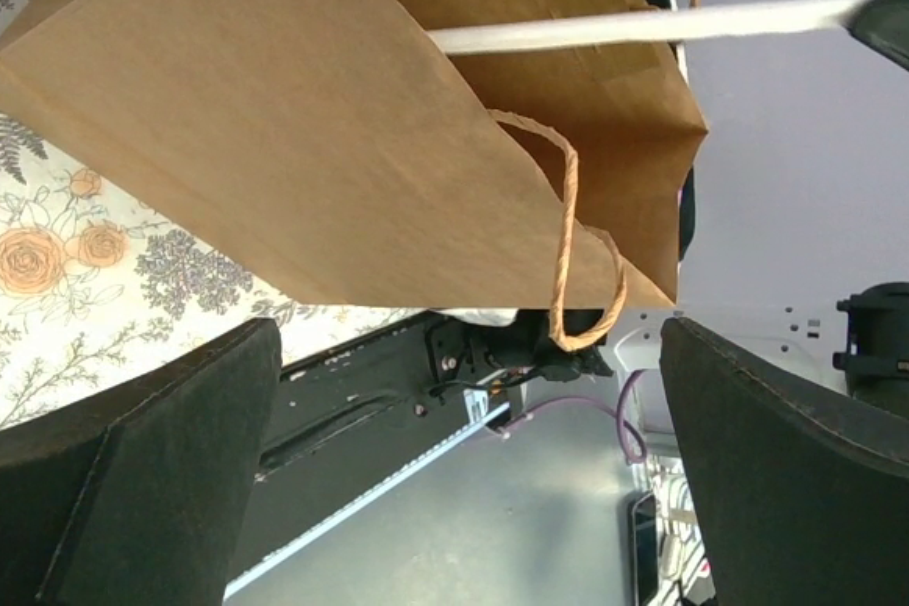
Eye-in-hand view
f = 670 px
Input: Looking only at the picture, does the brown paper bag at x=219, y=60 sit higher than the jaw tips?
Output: Yes.
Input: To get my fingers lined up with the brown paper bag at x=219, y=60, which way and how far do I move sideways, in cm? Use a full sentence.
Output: Laterally, the brown paper bag lies away from the gripper tips by 9.9 cm left.
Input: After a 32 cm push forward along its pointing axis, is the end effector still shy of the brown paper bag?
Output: no
